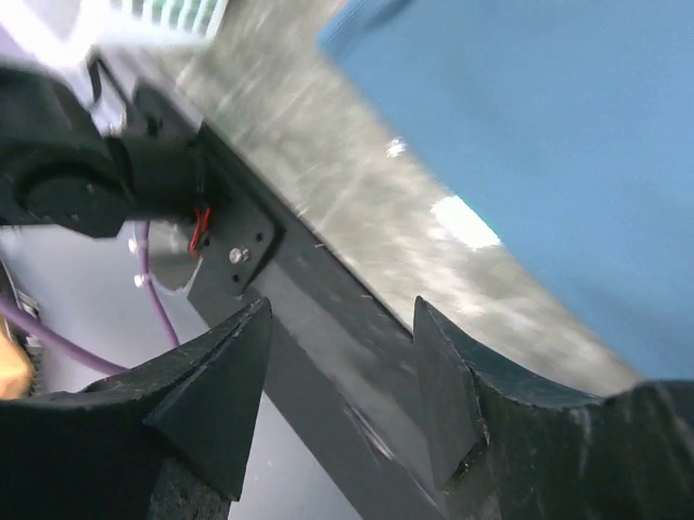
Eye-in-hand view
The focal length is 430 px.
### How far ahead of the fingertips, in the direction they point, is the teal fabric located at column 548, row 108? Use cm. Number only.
10.0

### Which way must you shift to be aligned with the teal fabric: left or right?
right

